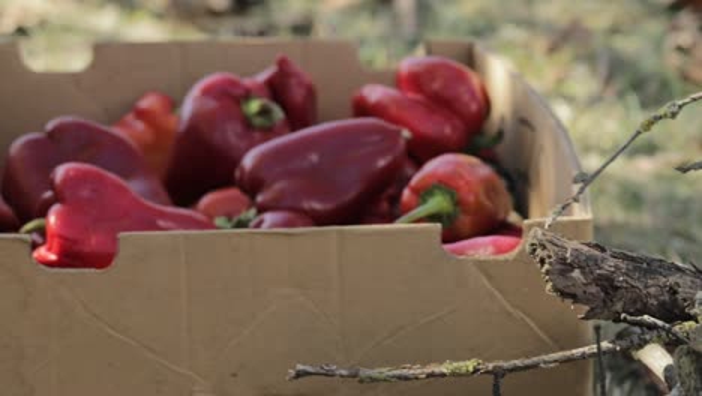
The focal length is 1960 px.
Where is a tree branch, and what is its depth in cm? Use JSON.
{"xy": [474, 363], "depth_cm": 110.0}
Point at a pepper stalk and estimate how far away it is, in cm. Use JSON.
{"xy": [434, 206], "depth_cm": 141.1}
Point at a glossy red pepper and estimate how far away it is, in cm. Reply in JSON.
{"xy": [101, 218], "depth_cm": 132.7}
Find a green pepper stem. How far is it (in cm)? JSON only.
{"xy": [431, 209], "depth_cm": 141.1}
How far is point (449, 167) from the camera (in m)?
1.45
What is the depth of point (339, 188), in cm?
146.3
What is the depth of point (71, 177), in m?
1.34
